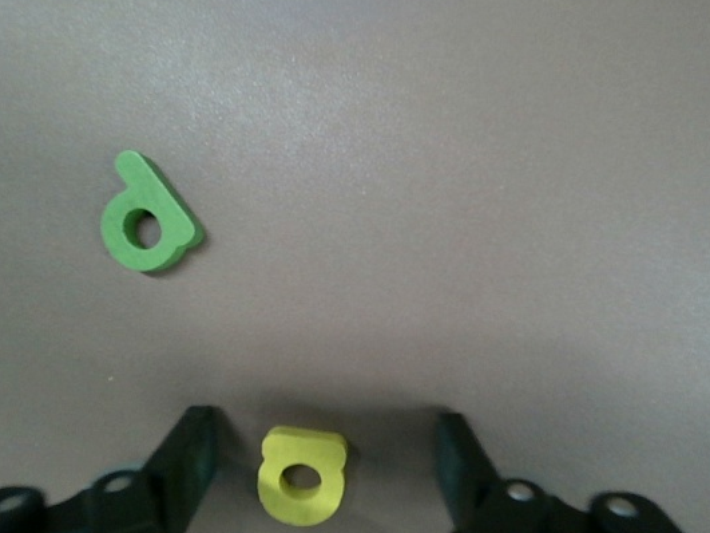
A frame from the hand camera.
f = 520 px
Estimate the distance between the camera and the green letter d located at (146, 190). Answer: 145 millimetres.
